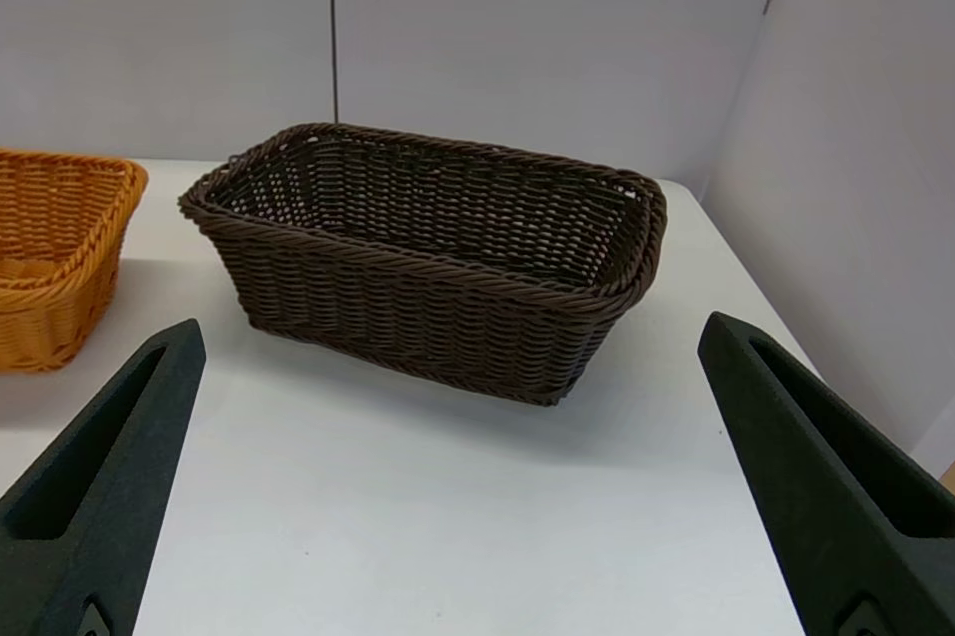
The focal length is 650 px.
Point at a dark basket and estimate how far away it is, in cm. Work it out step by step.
Location: (430, 310)
Edges: (180, 205), (640, 299)
Span in pixels = √((640 - 180)² + (299 - 205)²) = 470 px
Real span ≈ 26.8 cm
Distance from the camera = focal length × real span / span in pixels = 650 × 26.8 / 470 = 37.1 cm
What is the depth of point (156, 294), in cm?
48.1
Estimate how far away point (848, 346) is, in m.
0.455
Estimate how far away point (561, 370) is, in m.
0.356
